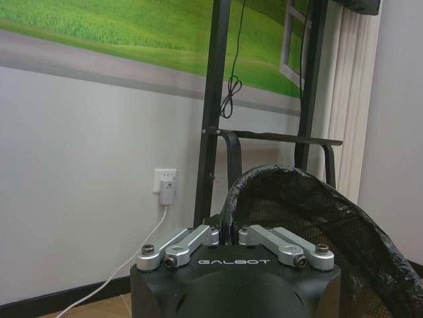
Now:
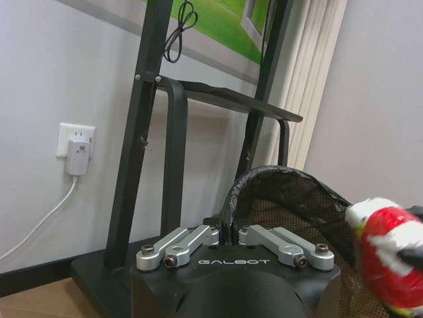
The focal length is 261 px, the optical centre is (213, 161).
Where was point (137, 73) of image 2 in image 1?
[203, 128]
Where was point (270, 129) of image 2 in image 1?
[318, 153]
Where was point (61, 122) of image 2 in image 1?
[155, 168]
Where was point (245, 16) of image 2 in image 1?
[282, 64]
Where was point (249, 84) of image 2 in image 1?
[293, 116]
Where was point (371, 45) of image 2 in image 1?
[411, 62]
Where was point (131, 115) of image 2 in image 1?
[201, 158]
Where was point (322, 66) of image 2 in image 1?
[363, 89]
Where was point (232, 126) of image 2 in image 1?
[283, 154]
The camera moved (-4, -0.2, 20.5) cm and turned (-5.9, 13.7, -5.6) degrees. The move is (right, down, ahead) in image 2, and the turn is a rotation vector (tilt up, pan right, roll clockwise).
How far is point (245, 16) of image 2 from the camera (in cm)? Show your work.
In image 1: (282, 64)
Lens distortion: small
Without the rotation = (282, 64) rotated by (5.9, -13.7, 5.6) degrees = (230, 41)
Disparity in y = 41 − 16 = 25 px
Pixels from centre = 41 − 161 = -120 px
Depth = (focal length × move down − pixels from centre × move ahead) ÷ disparity = (261 × (-0.2) − (-120) × 20.5) ÷ 25 = (-52.2 − (-2460)) ÷ 25 = 2407.8 ÷ 25 = 96.3 cm
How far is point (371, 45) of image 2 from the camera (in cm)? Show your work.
In image 1: (411, 62)
Lens distortion: small
Without the rotation = (411, 62) rotated by (5.9, -13.7, 5.6) degrees = (340, 62)
Disparity in x = 340 − 371 = -31 px
Pixels from centre = 340 − 213 = 127 px
Depth = (focal length × move right − pixels from centre × move ahead) ÷ disparity = (261 × (-4) − 127 × 20.5) ÷ (-31) = (-1044 − 2603.5) ÷ (-31) = -3647.5 ÷ (-31) = 117.7 cm
